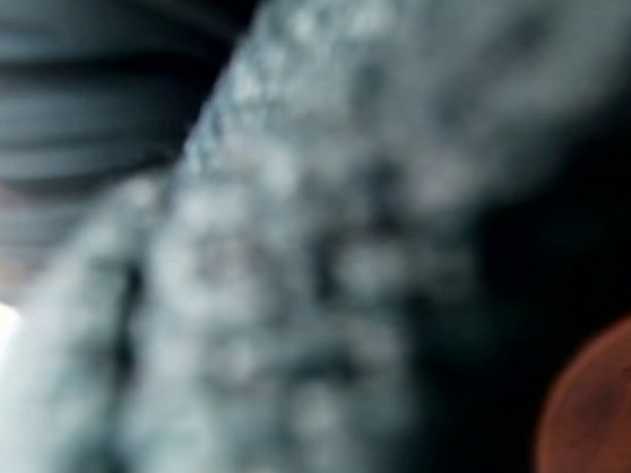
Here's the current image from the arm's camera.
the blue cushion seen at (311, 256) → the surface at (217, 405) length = 3.6 cm.
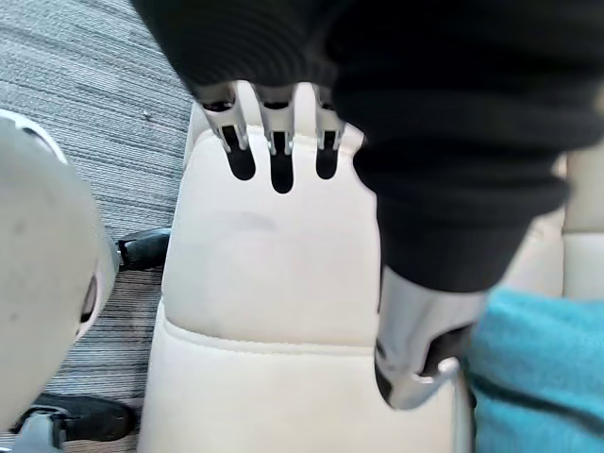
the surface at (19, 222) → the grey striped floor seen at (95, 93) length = 50.2 cm.
